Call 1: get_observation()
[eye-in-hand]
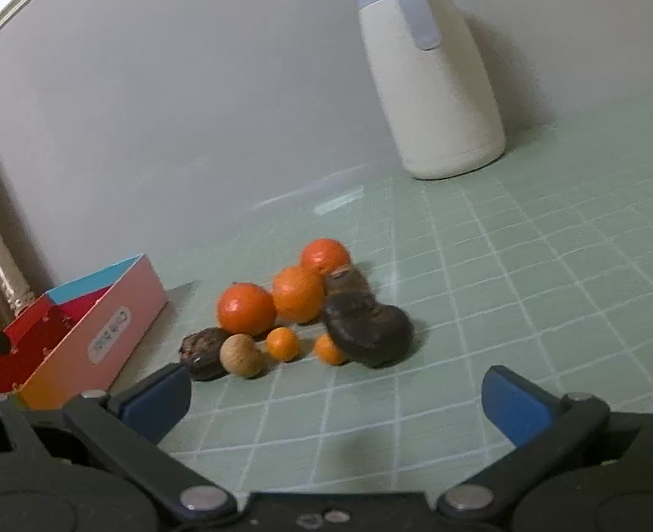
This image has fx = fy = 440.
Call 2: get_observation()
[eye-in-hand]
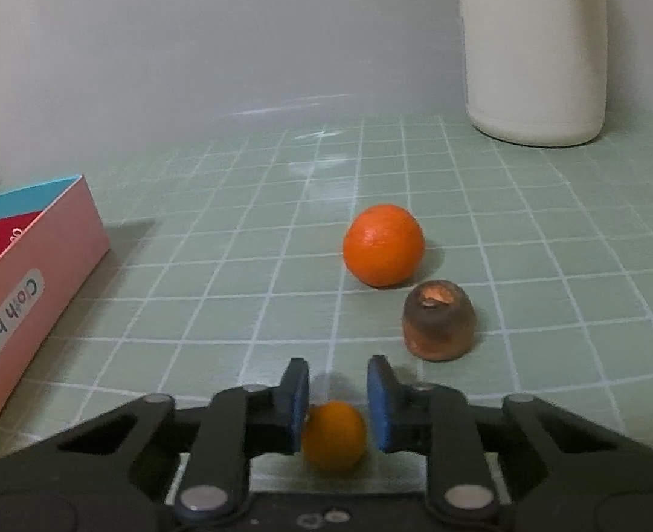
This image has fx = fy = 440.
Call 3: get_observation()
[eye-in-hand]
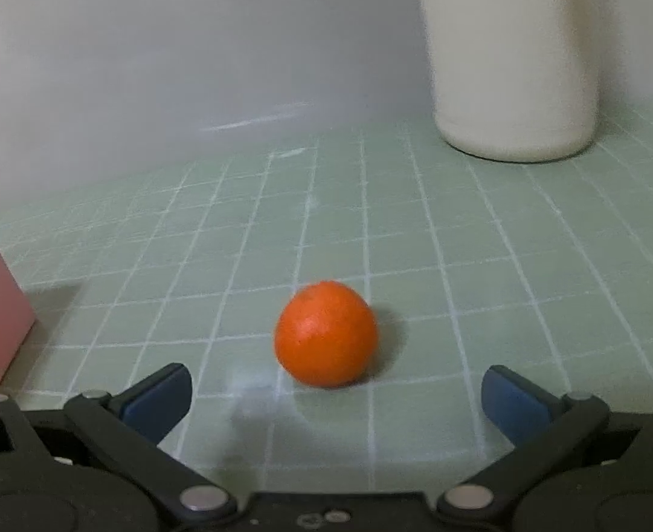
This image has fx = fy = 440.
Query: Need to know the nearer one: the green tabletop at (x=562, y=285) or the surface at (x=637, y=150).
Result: green tabletop at (x=562, y=285)
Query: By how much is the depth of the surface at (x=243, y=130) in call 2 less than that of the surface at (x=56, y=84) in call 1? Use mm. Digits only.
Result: 134
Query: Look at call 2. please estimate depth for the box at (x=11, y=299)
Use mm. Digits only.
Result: 191
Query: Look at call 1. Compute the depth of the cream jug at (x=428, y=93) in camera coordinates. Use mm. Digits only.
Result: 431
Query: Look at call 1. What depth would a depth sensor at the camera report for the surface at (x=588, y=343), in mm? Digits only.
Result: 180
